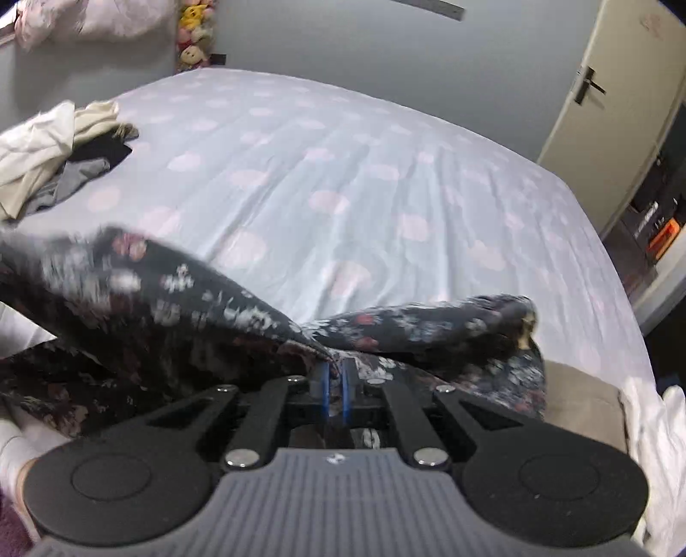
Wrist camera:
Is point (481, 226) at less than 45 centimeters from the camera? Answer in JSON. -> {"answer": false}
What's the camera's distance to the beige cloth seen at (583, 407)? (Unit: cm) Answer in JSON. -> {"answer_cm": 25}
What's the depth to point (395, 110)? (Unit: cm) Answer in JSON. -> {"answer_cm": 99}
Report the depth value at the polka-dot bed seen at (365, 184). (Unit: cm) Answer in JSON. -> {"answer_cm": 59}
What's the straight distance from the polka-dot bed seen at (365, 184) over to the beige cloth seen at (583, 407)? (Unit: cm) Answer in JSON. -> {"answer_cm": 51}
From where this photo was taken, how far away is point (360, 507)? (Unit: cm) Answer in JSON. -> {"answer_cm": 4}
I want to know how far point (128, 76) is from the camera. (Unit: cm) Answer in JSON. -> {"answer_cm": 128}
